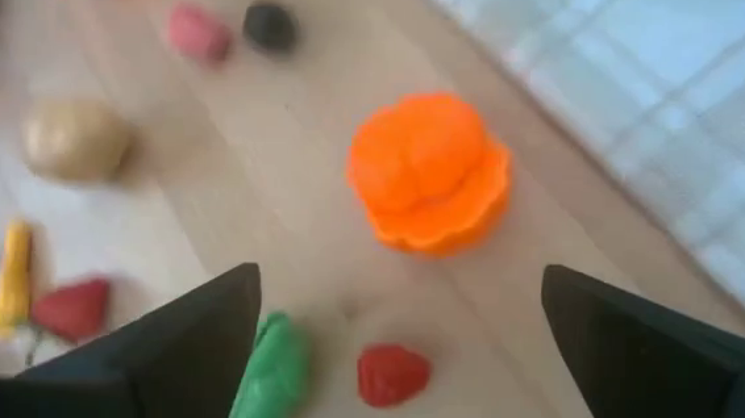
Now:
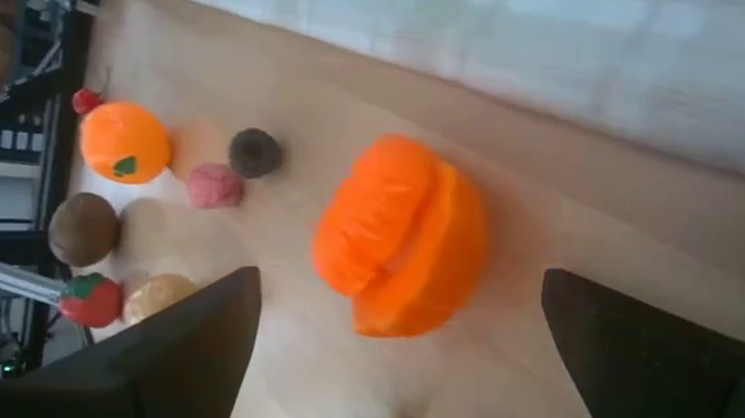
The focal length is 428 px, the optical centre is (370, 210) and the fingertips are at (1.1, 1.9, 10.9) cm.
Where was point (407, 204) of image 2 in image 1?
[463, 161]
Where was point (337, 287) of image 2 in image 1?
[366, 196]
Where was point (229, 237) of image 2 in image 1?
[187, 89]
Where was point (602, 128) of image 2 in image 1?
[606, 166]
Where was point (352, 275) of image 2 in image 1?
[401, 195]
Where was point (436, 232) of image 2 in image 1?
[485, 193]
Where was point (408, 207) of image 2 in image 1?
[463, 164]
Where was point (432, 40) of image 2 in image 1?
[512, 32]
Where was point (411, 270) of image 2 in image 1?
[448, 212]
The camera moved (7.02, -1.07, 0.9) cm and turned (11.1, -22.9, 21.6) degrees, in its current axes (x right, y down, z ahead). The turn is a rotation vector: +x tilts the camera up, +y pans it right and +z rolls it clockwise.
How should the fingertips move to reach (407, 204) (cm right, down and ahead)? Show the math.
Match in image 1: (463, 161)
Lens distortion: small
Corrected for the turn = (463, 161) rotated by (-11.1, 22.9, -21.6) degrees = (650, 170)
Parallax in x = 650 − 407 = 243 px
Pixels from centre = 650 − 370 = 280 px
Depth = (focal length × move right − pixels from centre × move ahead) ÷ parallax = (428 × 7.02 − 280 × 0.9) ÷ 243 = (3004.56 − 252) ÷ 243 = 2752.56 ÷ 243 = 11.3 cm
Right of the camera = (x − centre x) × depth ÷ focal length = (407 − 370) × 11.3 ÷ 428 = 1.0 cm
Down from the camera = (y − centre y) × depth ÷ focal length = (204 − 210) × 11.3 ÷ 428 = -0.2 cm
From the fingertips = (right, down, depth) − fingertips = (1.0, -0.2, 11.3) − (1.1, 1.9, 10.9) = (-0.1, -2.1, 0.4) cm
Between the fingers? maybe
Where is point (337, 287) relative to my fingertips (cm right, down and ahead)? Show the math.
Match in image 1: (366, 196)
Lens distortion: small
Corrected for the turn = (366, 196) rotated by (-11.1, 22.9, -21.6) degrees = (554, 249)
Parallax in x = 554 − 337 = 217 px
Pixels from centre = 554 − 370 = 184 px
Depth = (focal length × move right − pixels from centre × move ahead) ÷ parallax = (428 × 7.02 − 184 × 0.9) ÷ 217 = (3004.56 − 165.6) ÷ 217 = 2838.96 ÷ 217 = 13.1 cm
Right of the camera = (x − centre x) × depth ÷ focal length = (337 − 370) × 13.1 ÷ 428 = -1.0 cm
Down from the camera = (y − centre y) × depth ÷ focal length = (287 − 210) × 13.1 ÷ 428 = 2.4 cm
From the fingertips = (right, down, depth) − fingertips = (-1.0, 2.4, 13.1) − (1.1, 1.9, 10.9) = (-2.1, 0.5, 2.2) cm
Between the fingers? no
